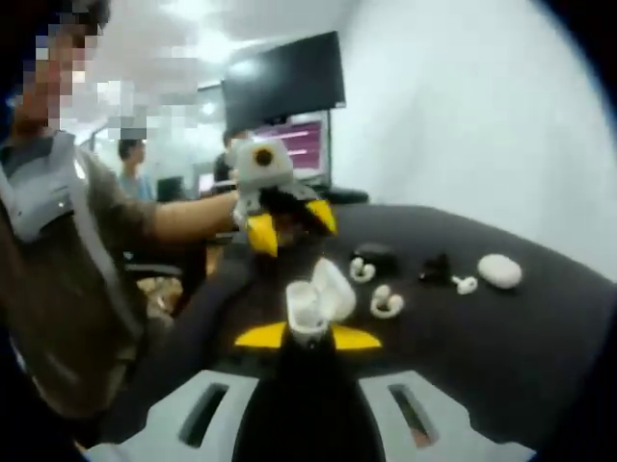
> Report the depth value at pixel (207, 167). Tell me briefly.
In this image, the depth of pixel (207, 167) is roughly 2.396 meters.
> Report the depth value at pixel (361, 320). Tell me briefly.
In this image, the depth of pixel (361, 320) is roughly 0.143 meters.
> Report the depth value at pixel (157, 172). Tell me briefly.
In this image, the depth of pixel (157, 172) is roughly 2.191 meters.
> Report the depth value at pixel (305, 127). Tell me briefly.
In this image, the depth of pixel (305, 127) is roughly 0.786 meters.
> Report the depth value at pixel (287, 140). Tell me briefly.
In this image, the depth of pixel (287, 140) is roughly 0.822 meters.
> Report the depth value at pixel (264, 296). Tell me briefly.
In this image, the depth of pixel (264, 296) is roughly 0.181 meters.
